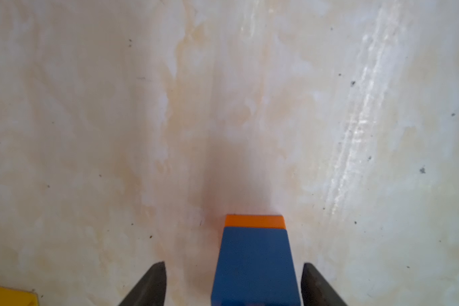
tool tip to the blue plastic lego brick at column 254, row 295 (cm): 1.7
